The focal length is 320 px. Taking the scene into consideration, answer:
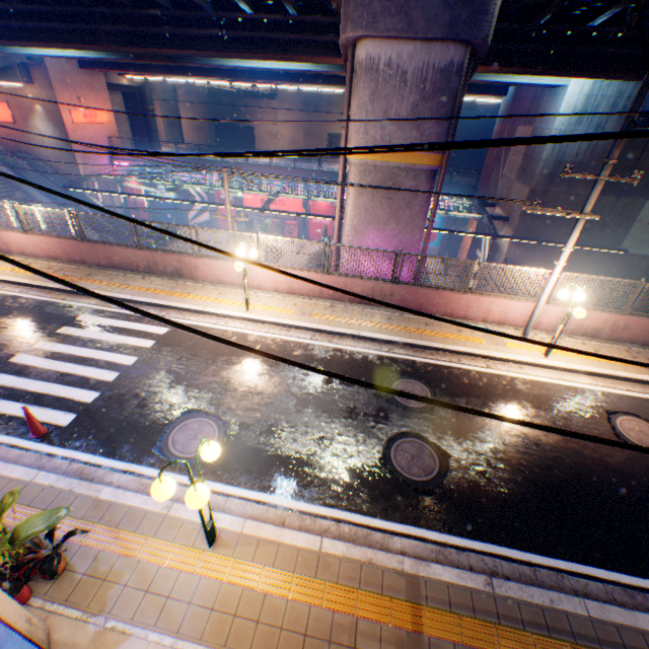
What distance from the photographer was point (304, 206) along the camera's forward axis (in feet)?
104

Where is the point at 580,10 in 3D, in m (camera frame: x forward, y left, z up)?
(10.93, -8.62, 10.57)

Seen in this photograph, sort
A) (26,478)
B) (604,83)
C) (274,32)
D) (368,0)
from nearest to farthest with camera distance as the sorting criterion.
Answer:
(26,478) < (368,0) < (274,32) < (604,83)

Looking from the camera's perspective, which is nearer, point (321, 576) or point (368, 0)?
point (321, 576)

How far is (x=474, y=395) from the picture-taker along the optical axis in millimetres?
8938

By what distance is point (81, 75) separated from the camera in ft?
99.1

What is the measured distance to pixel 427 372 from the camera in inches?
380

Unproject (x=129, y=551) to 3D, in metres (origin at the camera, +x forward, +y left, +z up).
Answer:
(5.22, 3.14, -3.64)

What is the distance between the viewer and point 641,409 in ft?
29.2

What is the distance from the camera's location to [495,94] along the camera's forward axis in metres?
25.6

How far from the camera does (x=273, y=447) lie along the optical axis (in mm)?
7203

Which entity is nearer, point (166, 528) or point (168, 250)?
point (166, 528)

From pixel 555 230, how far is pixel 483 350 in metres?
14.6

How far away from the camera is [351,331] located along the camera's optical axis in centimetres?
1085

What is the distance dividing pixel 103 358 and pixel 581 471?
12.4 meters

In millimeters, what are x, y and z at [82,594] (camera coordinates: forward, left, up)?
(4730, 3526, -3940)

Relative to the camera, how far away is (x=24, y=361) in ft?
29.5

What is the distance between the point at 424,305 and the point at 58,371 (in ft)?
37.5

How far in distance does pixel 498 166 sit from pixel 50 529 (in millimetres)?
30419

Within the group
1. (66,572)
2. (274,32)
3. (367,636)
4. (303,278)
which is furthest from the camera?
(274,32)

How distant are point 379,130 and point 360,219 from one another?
9.63 feet

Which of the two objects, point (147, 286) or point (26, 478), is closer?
point (26, 478)

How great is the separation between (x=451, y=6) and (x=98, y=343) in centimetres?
1376
